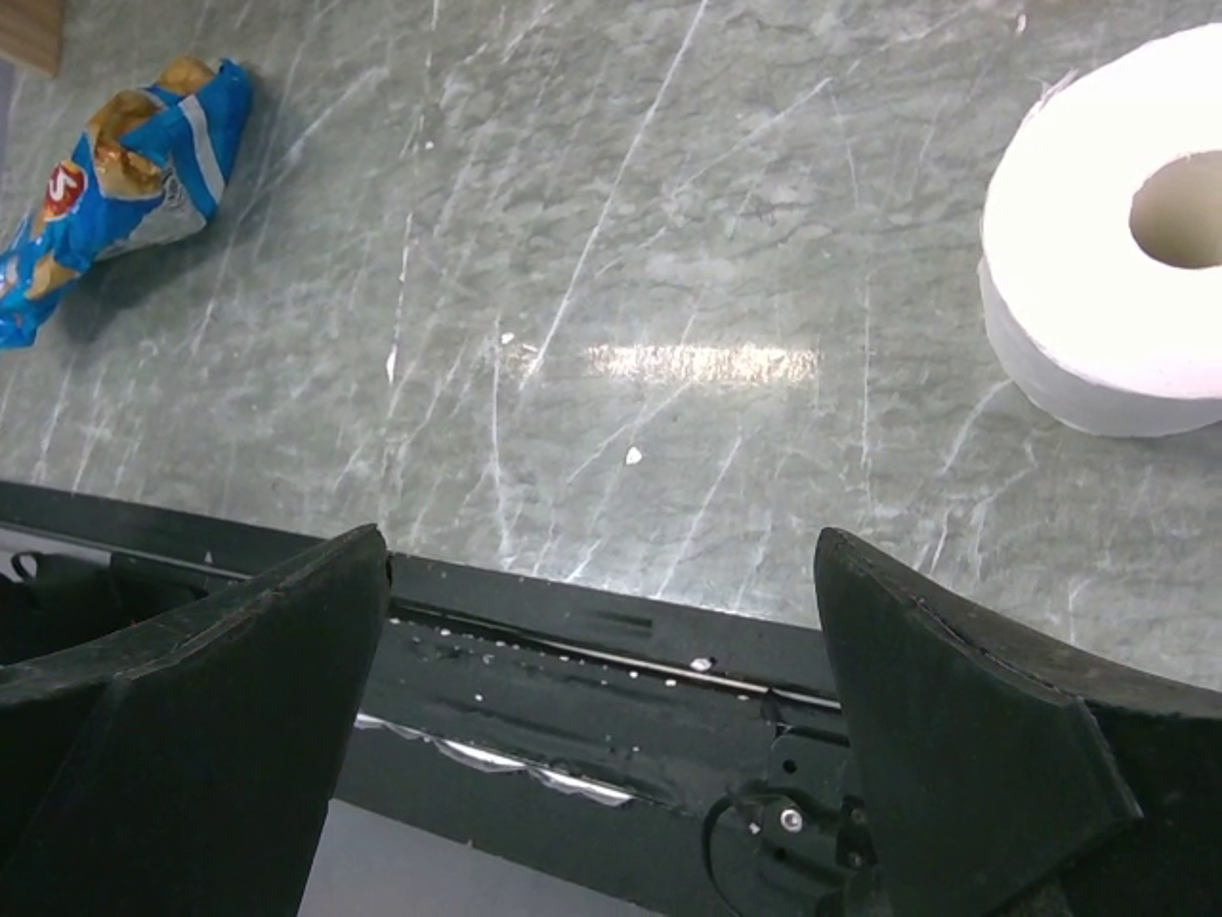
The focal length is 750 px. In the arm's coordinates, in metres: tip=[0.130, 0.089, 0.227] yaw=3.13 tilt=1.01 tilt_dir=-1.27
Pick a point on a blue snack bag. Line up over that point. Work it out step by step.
Blue snack bag: pixel (146, 172)
Where the gripper would land: (830, 523)
Gap right in the image: about -0.378 m
Gap up in the image: about 0.205 m
Image right, in the arm's axes = (cos(yaw), sin(yaw)) = (cos(3.13), sin(3.13)) = (-1.000, 0.012)
Image up, in the arm's axes = (-sin(yaw), cos(yaw)) = (-0.012, -1.000)
Move = gap right * image right + gap up * image up = -0.378 * (-1.000, 0.012) + 0.205 * (-0.012, -1.000) = (0.376, -0.210) m
Target = tip + move = (0.130, 0.089) + (0.376, -0.210) = (0.506, -0.121) m
Distance to move = sqrt(0.376^2 + (-0.210)^2) = 0.431 m
Lined up before the move (within 0.02 m)? 0.431 >= 0.02, so no
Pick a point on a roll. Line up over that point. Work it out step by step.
Roll: pixel (1100, 228)
Where the gripper would land: (830, 523)
Gap right in the image: about 0.101 m
Gap up in the image: about 0.091 m
Image right, in the arm's axes = (cos(yaw), sin(yaw)) = (cos(3.13), sin(3.13)) = (-1.000, 0.012)
Image up, in the arm's axes = (-sin(yaw), cos(yaw)) = (-0.012, -1.000)
Move = gap right * image right + gap up * image up = 0.101 * (-1.000, 0.012) + 0.091 * (-0.012, -1.000) = (-0.102, -0.090) m
Target = tip + move = (0.130, 0.089) + (-0.102, -0.090) = (0.028, -0.001) m
Distance to move = sqrt((-0.102)^2 + (-0.090)^2) = 0.136 m
Lined up before the move (within 0.02 m)? 0.136 >= 0.02, so no
